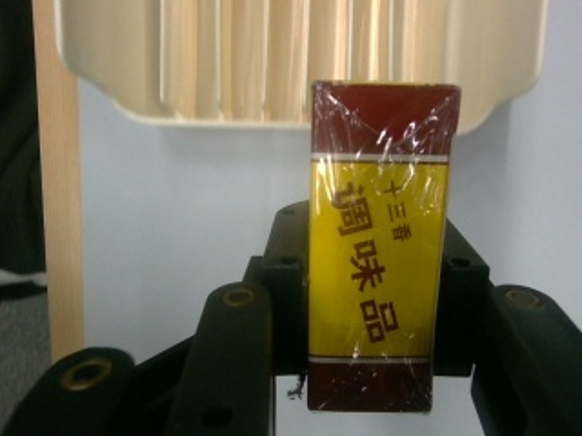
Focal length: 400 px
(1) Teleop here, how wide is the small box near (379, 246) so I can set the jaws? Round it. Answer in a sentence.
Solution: In reality, the small box near (379, 246) is 1 in wide.
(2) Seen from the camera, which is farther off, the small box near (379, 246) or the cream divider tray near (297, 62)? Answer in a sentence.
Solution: From the camera's viewpoint, the farther of the small box near (379, 246) and the cream divider tray near (297, 62) is the cream divider tray.
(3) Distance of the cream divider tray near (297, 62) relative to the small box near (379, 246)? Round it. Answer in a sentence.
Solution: The estimated distance from the cream divider tray near (297, 62) to the small box near (379, 246) is 9 in.
